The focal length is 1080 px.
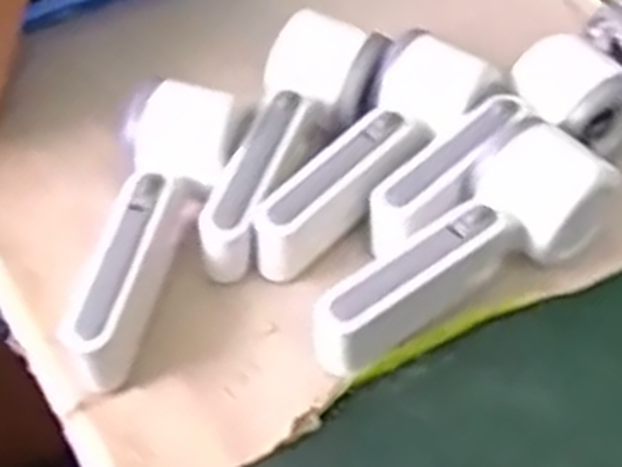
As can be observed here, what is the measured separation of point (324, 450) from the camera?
473 mm

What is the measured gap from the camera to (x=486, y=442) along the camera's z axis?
1.587ft

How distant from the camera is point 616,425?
494mm

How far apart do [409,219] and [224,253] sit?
8.9 centimetres

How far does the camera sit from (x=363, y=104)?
560mm

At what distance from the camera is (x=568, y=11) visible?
0.691 metres

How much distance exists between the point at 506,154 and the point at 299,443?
0.560ft

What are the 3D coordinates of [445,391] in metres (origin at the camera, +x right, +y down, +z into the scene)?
(0.060, 0.071, 0.497)

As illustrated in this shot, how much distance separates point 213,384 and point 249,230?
72 millimetres

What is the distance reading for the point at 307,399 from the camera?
0.484 meters

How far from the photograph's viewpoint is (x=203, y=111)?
20.65 inches

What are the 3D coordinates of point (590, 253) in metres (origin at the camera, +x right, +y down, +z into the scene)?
(0.137, 0.009, 0.545)

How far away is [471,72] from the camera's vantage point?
1.835ft

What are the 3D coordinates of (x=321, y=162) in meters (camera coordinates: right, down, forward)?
(0.004, -0.035, 0.528)

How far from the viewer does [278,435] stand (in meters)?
0.474
